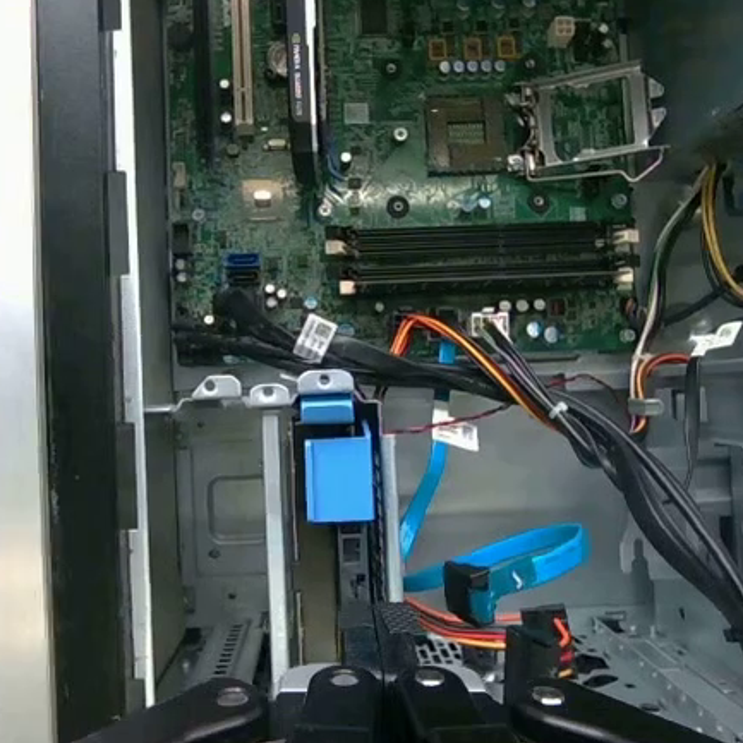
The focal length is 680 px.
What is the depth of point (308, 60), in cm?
29.1
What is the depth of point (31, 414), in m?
0.372
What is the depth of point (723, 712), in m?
0.255
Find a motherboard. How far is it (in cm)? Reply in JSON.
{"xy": [359, 148], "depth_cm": 36.0}
